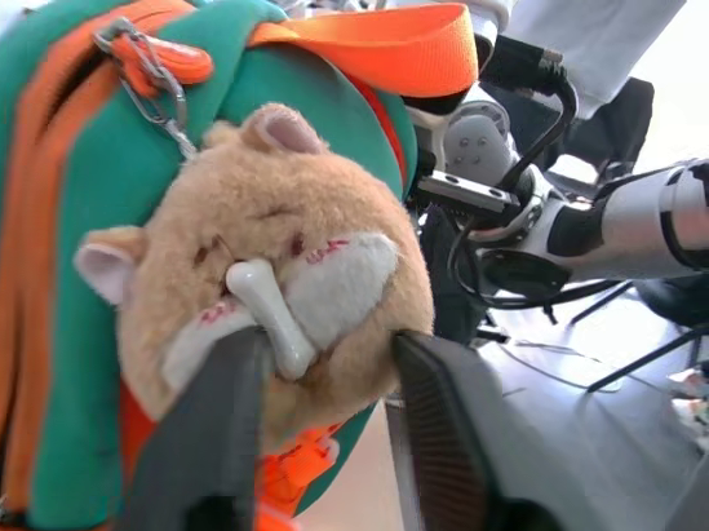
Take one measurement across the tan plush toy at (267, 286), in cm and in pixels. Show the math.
True span: about 6.9 cm
Edges: (138, 398), (386, 186)
Span in pixels = sqrt((386 - 138)^2 + (398 - 186)^2) = 326 px
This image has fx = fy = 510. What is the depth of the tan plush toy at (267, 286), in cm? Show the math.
Distance = focal length * true span / span in pixels = 510 * 6.9 / 326 = 10.8 cm
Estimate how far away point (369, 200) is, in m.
0.106
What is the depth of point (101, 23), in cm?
13.2
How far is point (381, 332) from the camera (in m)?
0.101
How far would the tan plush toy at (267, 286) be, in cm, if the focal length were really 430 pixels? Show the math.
Distance = focal length * true span / span in pixels = 430 * 6.9 / 326 = 9.1 cm
